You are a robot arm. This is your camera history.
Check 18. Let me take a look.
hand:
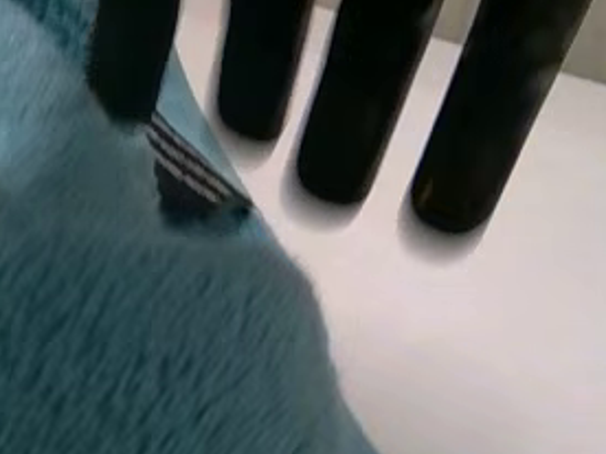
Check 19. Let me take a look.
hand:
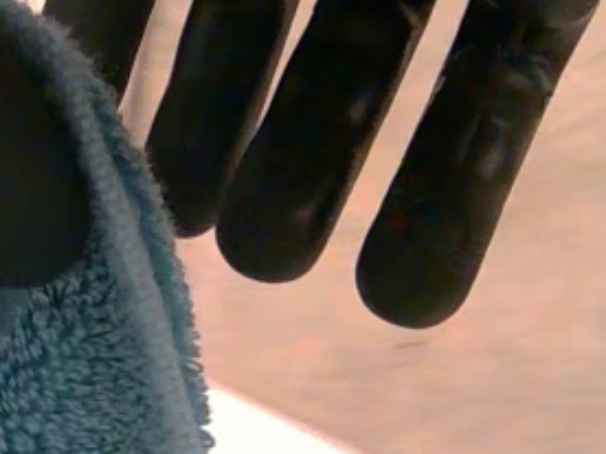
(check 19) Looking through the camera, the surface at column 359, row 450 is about 69.5 cm away.
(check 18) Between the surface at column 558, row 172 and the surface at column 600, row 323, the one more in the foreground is the surface at column 600, row 323.
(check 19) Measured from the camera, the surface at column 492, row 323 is 63.7 cm away.
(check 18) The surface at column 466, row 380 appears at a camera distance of 38.1 cm.
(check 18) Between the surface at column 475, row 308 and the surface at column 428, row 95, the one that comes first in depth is the surface at column 475, row 308.
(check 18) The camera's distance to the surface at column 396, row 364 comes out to 38.2 cm.
